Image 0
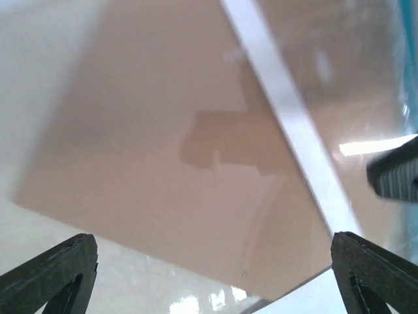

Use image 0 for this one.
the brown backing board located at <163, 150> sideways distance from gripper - 0.039 m left
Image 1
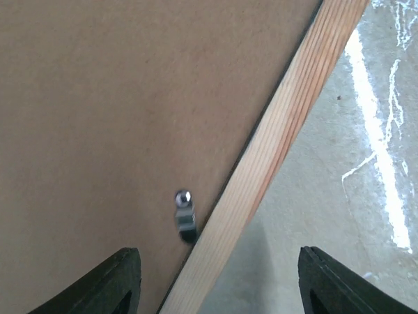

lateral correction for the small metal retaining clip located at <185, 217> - left
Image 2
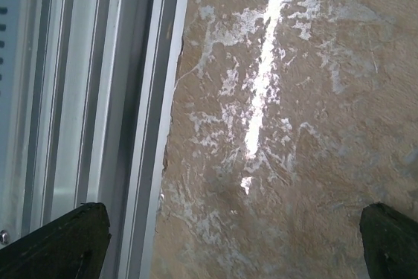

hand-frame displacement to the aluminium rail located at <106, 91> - 0.067 m left, then 0.019 m up, then 0.069 m forward
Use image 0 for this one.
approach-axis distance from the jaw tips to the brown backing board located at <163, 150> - 0.113 m
